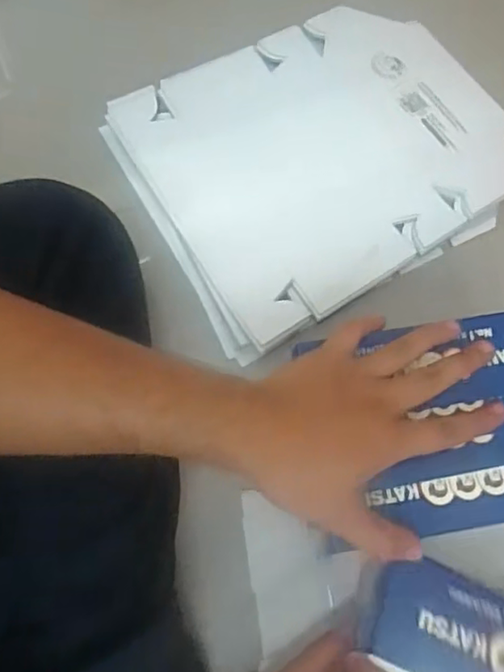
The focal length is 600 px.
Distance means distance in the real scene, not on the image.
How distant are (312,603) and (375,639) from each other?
114mm

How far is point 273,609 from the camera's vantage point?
0.468m

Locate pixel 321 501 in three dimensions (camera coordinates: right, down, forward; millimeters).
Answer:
(40, 90, 360)

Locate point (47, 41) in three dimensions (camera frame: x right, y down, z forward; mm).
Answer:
(-246, -355, 690)

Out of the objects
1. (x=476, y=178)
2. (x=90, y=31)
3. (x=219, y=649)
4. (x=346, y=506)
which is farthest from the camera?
(x=90, y=31)

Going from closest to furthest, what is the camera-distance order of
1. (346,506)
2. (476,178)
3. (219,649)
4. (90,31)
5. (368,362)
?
1. (346,506)
2. (368,362)
3. (219,649)
4. (476,178)
5. (90,31)

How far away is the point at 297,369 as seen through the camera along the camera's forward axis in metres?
0.382

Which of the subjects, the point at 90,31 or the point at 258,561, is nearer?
the point at 258,561

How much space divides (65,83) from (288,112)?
0.975 ft

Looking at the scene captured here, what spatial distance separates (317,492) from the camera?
360 mm

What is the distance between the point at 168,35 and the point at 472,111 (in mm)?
394

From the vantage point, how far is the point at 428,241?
54.5cm

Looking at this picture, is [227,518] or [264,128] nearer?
[227,518]

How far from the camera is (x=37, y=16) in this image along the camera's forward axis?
0.681m

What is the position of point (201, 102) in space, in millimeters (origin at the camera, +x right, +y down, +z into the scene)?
(-51, -238, 585)

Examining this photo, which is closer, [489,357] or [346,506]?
[346,506]

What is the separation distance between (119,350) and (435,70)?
0.457 meters

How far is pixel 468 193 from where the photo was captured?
545mm

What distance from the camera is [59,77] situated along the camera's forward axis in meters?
0.700

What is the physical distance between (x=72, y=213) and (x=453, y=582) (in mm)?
357

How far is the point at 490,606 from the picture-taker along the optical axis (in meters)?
0.368

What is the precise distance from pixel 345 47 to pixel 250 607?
0.524m

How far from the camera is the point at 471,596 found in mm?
370
